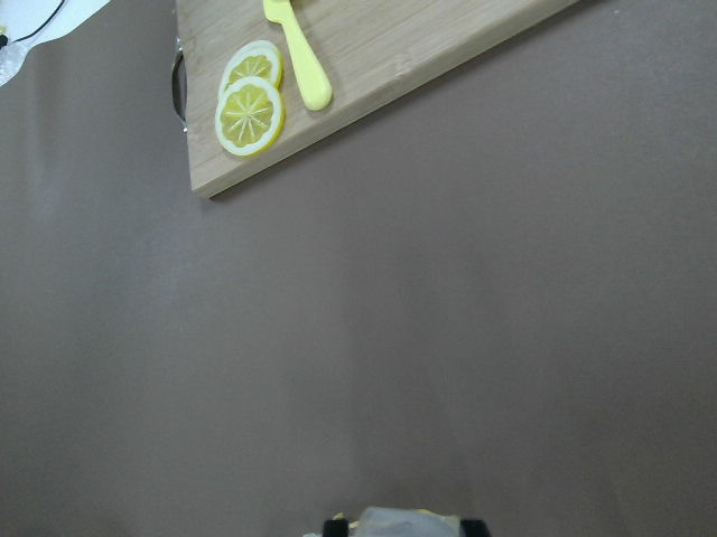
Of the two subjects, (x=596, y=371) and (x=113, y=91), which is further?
(x=113, y=91)

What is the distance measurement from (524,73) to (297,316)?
206 mm

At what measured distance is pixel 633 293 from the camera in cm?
25.0

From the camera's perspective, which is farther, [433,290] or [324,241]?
[324,241]

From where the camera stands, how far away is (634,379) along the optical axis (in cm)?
24.0

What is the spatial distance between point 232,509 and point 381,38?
0.32 m

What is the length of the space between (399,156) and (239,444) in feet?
0.71

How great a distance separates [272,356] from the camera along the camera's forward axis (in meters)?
0.34

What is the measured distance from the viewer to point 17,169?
1.909 ft

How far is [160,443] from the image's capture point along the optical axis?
0.37 metres

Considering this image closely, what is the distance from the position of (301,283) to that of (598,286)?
0.18 metres

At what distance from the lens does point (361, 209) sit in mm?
340

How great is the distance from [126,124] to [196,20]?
0.398 feet

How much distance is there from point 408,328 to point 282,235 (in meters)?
0.12

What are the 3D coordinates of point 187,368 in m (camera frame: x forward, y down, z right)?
(0.377, 0.074, -0.125)

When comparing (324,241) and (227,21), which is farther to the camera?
(227,21)

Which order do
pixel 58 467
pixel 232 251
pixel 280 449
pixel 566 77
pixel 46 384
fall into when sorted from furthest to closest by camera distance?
pixel 46 384, pixel 58 467, pixel 232 251, pixel 280 449, pixel 566 77

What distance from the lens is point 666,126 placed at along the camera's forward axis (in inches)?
10.35

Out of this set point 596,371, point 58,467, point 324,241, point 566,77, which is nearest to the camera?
point 596,371

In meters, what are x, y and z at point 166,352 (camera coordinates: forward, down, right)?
(0.392, 0.065, -0.146)

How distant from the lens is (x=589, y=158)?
0.28 meters

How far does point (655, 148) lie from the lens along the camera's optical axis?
0.26m

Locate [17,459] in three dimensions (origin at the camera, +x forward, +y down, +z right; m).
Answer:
(0.445, 0.167, -0.296)
